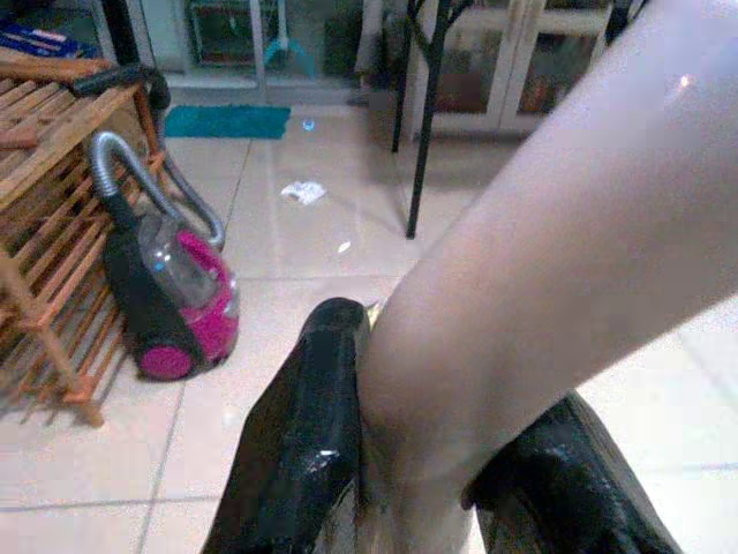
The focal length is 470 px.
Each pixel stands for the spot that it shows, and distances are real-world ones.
distance from pixel (110, 301) to pixel (122, 420)? Round it.
The distance is about 26 cm.

Distance of pixel (122, 420) from the lens? Round it.
Looks like 82 cm.

What depth does the camera see pixel (276, 203) at? Round it.
137 cm or so.

Tell me if pixel (110, 301) is farther away than pixel (65, 377).
Yes.

How much distance separates the camera from pixel (151, 187)? Round it.
Somewhere near 93 cm.

I need to know which of pixel (723, 418) and pixel (317, 312) is farther from the camera.
Pixel (723, 418) is more distant.

